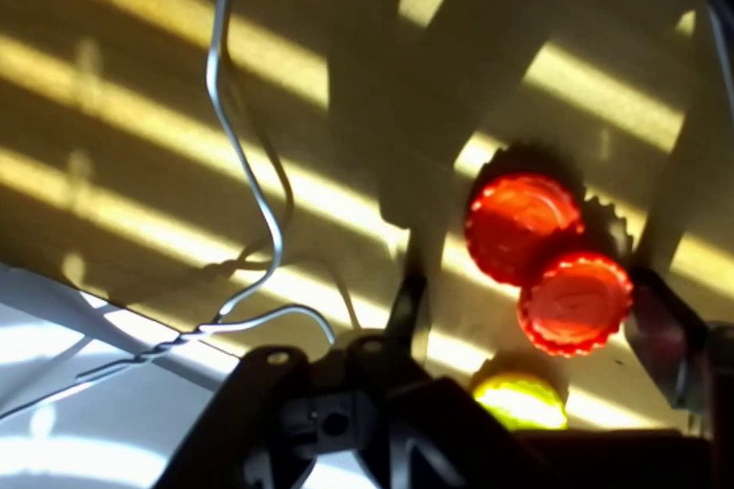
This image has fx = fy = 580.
[INFO] estimated width of the red cap at column 574, row 304: 31 mm.
[INFO] viewer distance to the red cap at column 574, row 304: 154 mm.
